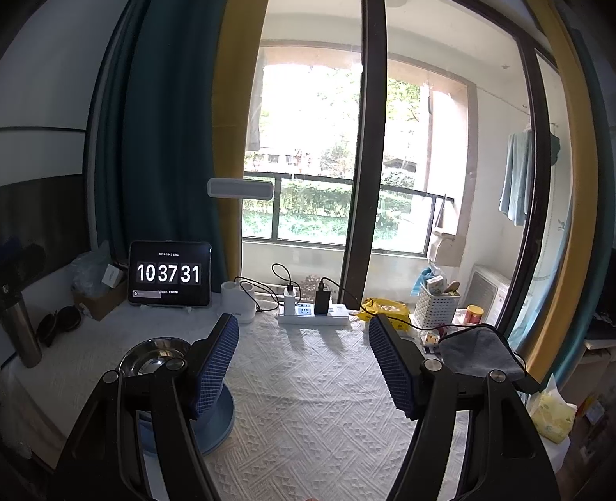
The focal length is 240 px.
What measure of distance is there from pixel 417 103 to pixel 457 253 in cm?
145.6

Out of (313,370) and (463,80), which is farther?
(463,80)

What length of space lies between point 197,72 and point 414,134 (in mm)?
1821

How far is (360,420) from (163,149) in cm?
76.5

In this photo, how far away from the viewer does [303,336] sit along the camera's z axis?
547 mm

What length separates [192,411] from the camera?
0.065 meters

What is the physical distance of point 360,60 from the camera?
0.606 meters

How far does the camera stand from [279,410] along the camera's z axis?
1.095 ft

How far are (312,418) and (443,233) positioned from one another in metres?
2.189

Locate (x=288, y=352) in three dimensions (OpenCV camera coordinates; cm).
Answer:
(-4.2, 22.0, 48.7)

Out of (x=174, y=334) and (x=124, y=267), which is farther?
(x=124, y=267)

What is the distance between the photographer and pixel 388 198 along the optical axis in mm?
2083

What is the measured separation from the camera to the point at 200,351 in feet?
0.297

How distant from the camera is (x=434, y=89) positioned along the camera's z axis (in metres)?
1.507

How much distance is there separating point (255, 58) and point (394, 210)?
1.908m

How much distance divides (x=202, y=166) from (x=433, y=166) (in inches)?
76.04

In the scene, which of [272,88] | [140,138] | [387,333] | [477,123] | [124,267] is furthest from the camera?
[477,123]

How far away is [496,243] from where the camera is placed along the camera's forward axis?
190.4 cm

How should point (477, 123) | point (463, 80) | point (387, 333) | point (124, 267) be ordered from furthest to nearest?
1. point (477, 123)
2. point (463, 80)
3. point (124, 267)
4. point (387, 333)

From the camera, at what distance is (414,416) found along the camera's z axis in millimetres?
61

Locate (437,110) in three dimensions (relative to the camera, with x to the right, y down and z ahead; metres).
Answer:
(1.132, -1.216, 1.608)

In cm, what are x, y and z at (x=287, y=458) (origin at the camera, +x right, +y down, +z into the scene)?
(-2.7, 29.3, 24.3)

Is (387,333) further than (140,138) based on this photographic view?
No
